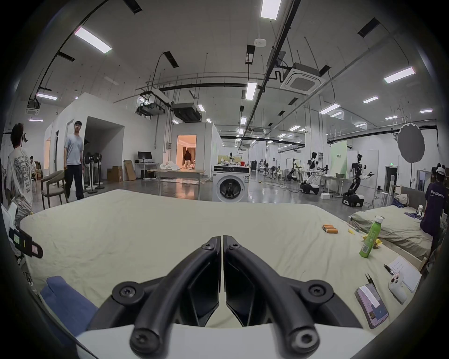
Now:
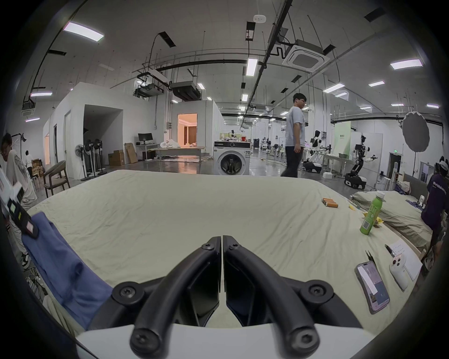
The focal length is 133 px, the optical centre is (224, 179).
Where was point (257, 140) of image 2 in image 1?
[254, 162]
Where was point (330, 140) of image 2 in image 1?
[326, 160]
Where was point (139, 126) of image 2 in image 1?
[139, 144]
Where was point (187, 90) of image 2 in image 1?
[187, 111]
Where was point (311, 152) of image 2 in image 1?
[309, 174]
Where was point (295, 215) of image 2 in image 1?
[297, 245]
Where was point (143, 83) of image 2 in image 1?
[146, 102]
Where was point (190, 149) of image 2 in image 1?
[189, 172]
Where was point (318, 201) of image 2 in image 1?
[318, 228]
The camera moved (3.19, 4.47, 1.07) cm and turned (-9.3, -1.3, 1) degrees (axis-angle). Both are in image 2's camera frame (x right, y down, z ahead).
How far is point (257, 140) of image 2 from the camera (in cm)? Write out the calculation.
Same point in image 1: (254, 162)
Lens distortion: small
With the camera's turn undone = (254, 162) rotated by (9.3, 1.3, -1) degrees = (258, 139)
Disparity in x = 258 - 257 = 1 px, too small to triangulate
Estimated depth ~ 761.7 cm
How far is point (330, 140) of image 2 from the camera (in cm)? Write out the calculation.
Same point in image 1: (326, 160)
Lens distortion: too large to triangulate
Estimated depth ~ 531.7 cm
